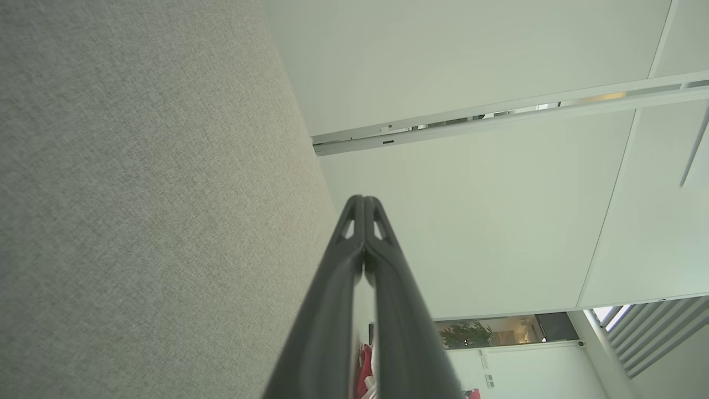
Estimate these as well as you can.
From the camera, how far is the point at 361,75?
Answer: 76.1 centimetres
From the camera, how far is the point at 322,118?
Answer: 84.6 centimetres
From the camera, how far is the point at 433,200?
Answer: 96.8 centimetres
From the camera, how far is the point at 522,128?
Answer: 78.6 centimetres
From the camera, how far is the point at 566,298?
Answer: 114.0 centimetres
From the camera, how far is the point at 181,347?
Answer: 17.9 centimetres
